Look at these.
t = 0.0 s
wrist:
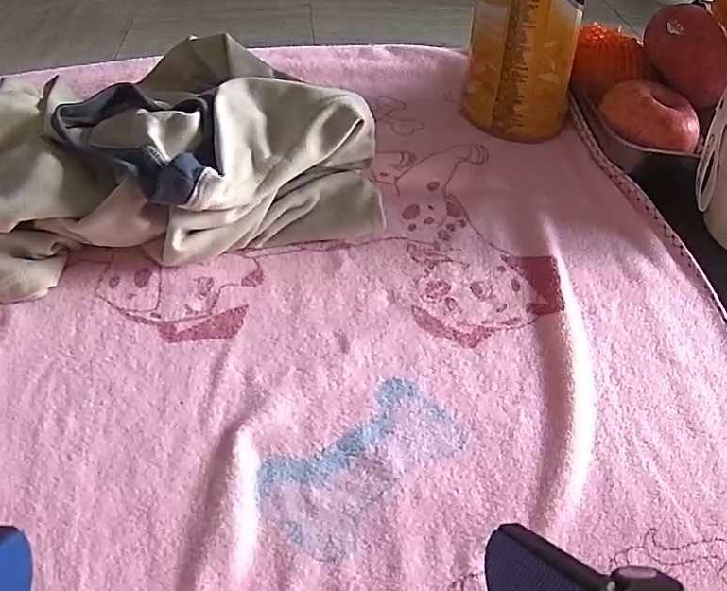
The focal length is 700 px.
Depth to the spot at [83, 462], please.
about 33.3 cm
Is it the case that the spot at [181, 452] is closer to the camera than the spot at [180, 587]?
no
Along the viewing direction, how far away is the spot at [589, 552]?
about 31.9 cm
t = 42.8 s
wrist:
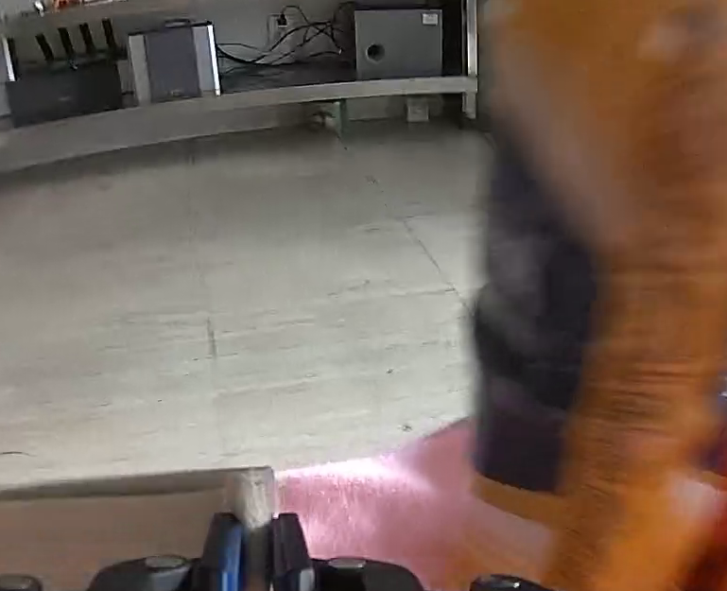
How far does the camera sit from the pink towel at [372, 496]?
about 33.0 cm
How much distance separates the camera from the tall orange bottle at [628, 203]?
about 15.8 cm
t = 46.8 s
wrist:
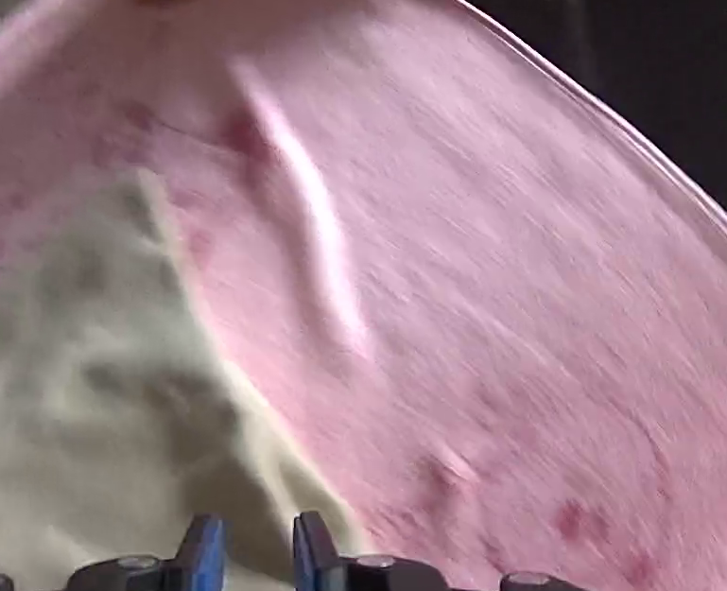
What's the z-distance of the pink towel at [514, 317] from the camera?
about 24.4 cm
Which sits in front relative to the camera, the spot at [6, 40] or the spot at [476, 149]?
the spot at [476, 149]
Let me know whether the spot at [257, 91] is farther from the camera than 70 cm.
no
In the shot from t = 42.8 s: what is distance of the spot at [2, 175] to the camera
about 205.5 cm
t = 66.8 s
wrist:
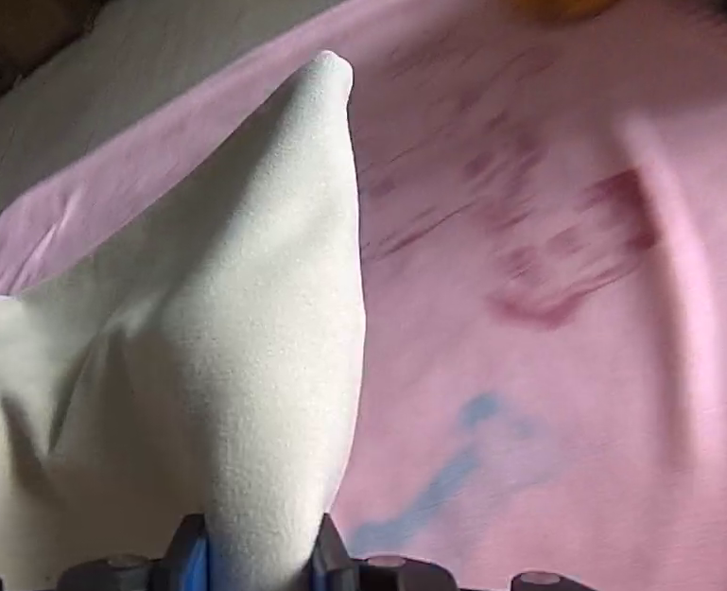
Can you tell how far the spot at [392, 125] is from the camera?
about 46.3 cm
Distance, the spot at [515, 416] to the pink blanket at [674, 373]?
about 7.6 cm
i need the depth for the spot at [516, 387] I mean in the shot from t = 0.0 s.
about 39.0 cm
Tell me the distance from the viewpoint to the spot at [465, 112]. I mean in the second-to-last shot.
about 29.2 cm
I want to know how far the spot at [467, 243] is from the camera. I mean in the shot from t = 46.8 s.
about 26.4 cm
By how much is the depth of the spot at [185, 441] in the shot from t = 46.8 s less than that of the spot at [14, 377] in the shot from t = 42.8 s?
86.1 cm
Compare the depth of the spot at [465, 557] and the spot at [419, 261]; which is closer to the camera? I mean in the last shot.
the spot at [465, 557]
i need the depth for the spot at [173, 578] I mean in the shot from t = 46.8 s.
about 9.6 cm
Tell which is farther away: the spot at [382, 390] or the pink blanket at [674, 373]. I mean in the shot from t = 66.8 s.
the spot at [382, 390]
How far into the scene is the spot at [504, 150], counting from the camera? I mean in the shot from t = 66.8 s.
about 40.5 cm
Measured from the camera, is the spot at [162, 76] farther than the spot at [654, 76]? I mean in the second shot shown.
yes
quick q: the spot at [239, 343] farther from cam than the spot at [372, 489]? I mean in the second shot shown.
yes
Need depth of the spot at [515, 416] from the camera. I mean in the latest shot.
about 31.3 cm
